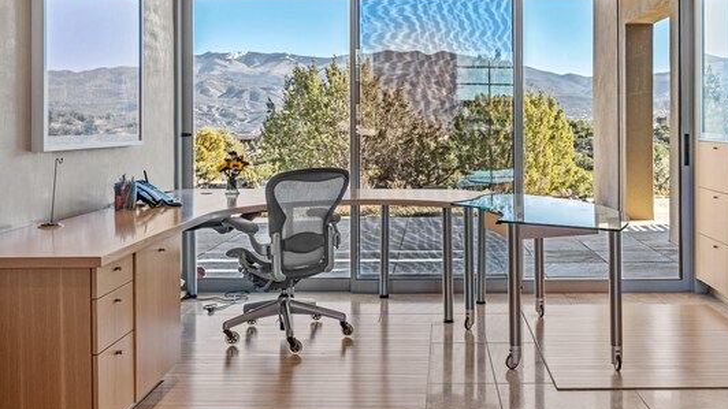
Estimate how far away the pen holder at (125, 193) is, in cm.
378.5
